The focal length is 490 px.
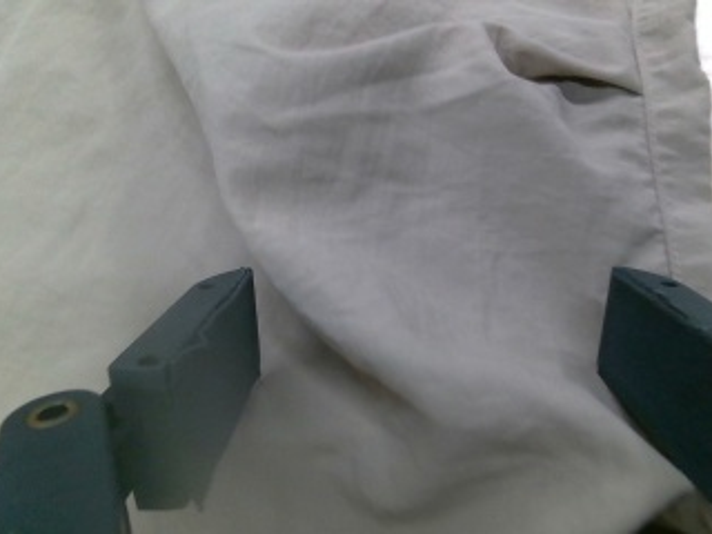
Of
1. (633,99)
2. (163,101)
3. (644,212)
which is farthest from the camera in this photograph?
(163,101)

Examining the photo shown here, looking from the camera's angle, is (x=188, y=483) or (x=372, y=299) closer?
(x=188, y=483)

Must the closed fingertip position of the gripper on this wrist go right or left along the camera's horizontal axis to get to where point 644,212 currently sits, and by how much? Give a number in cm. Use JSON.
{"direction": "right", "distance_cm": 4.9}

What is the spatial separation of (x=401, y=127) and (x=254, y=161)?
43mm

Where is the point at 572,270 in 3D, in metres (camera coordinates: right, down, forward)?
(0.049, 0.001, 0.105)

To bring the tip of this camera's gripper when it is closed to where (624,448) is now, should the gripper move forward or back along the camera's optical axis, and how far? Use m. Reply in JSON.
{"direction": "back", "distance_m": 0.028}

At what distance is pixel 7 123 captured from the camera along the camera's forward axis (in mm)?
176

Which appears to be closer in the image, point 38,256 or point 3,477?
point 3,477

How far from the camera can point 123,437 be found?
0.219ft

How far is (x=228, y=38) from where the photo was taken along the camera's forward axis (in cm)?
16.5

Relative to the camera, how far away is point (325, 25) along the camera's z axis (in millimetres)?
153

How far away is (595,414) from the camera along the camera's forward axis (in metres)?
0.086

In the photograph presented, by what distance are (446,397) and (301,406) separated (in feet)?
0.097

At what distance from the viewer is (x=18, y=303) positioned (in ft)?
0.451

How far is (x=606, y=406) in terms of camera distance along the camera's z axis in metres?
0.089

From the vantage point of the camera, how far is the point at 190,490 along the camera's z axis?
72 mm

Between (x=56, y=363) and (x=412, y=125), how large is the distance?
0.362 ft

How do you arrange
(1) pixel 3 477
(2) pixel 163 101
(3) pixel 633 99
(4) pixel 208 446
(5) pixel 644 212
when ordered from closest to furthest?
(1) pixel 3 477
(4) pixel 208 446
(5) pixel 644 212
(3) pixel 633 99
(2) pixel 163 101

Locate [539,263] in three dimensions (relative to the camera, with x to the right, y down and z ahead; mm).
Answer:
(43, -1, 109)

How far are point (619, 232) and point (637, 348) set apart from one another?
32 millimetres

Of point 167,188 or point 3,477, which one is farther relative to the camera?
point 167,188

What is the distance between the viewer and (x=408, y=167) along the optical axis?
0.133m

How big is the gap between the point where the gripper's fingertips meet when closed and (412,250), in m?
0.013

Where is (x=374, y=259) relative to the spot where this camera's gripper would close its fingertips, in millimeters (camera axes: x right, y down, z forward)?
(-11, -8, 6)

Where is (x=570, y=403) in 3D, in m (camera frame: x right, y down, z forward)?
(0.040, 0.025, 0.087)

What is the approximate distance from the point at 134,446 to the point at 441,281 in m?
0.070

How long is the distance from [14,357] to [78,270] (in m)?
0.028
